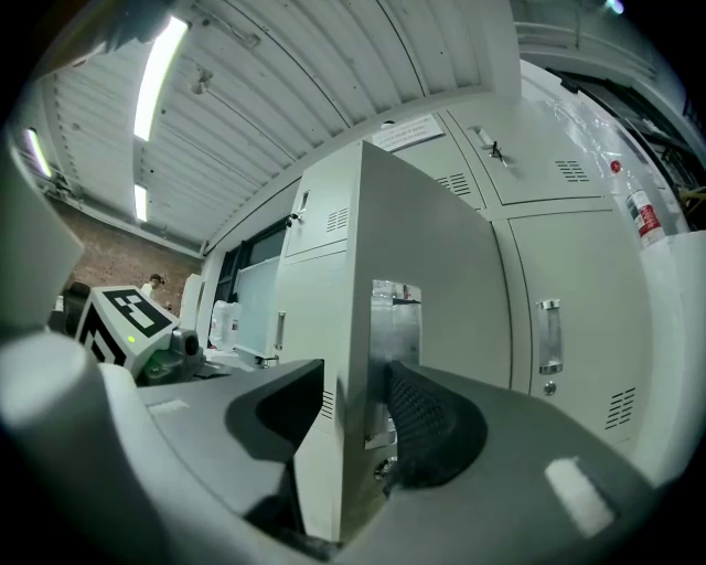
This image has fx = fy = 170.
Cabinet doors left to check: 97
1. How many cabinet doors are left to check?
97 cabinet doors
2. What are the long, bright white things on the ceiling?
Strip lights
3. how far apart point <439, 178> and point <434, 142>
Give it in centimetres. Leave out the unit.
14.1
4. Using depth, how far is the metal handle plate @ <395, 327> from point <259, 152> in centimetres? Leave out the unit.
226.5
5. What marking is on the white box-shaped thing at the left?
It has black-and-white square patterns like fiducial markers.
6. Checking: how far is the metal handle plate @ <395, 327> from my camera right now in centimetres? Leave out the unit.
11.1
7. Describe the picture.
A fisheye view shows a gripper at the open door of a pale metal cabinet, in a room with a white ribbed ceiling and strip lights.
